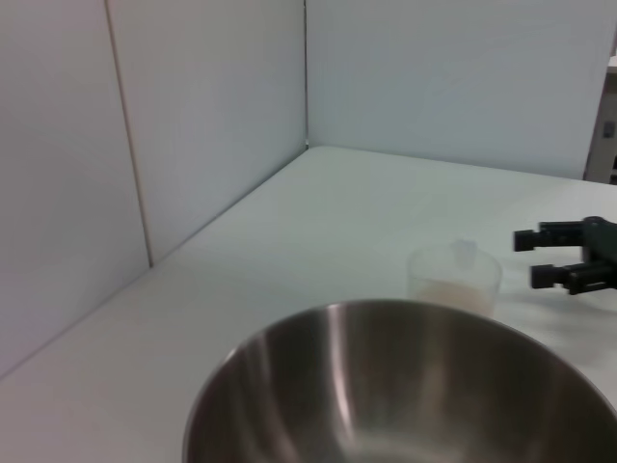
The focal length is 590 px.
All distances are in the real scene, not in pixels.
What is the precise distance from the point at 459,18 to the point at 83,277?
54.2cm

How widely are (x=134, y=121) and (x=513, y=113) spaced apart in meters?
0.491

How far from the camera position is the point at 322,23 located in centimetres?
81.5

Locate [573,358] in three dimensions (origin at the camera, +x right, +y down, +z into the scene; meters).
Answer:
(0.216, 0.099, 0.472)

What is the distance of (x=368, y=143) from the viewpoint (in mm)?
878

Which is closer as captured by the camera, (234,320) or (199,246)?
(234,320)

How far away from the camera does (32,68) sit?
1.409ft

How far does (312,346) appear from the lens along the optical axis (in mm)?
396

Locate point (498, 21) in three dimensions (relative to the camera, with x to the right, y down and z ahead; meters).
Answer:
(0.240, -0.260, 0.725)

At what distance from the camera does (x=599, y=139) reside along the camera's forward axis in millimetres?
1640

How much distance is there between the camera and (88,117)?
488 mm

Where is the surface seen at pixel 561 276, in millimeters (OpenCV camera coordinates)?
(210, 34, 481)

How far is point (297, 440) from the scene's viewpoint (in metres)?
0.385

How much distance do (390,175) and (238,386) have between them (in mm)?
508

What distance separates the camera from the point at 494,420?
15.04 inches

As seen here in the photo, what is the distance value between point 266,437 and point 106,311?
0.242 m

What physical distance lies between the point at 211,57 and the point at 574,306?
1.432ft

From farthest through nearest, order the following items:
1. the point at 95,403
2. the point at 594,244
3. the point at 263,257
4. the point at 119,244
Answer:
the point at 263,257
the point at 119,244
the point at 594,244
the point at 95,403

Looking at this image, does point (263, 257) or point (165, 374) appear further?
point (263, 257)

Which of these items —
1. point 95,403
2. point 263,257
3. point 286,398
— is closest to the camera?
point 286,398

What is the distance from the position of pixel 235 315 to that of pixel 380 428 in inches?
7.17

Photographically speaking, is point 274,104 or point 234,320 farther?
point 274,104

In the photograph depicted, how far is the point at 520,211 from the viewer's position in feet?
2.283
